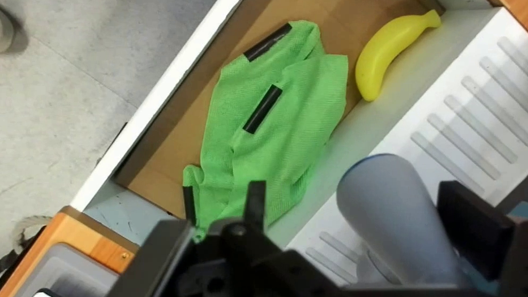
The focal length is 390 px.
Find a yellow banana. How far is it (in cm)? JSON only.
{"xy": [388, 53], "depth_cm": 35.9}
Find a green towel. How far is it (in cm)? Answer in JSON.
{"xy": [279, 129], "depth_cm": 35.4}
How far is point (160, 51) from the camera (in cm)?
83.0
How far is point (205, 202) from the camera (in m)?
0.387
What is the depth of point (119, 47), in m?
0.825
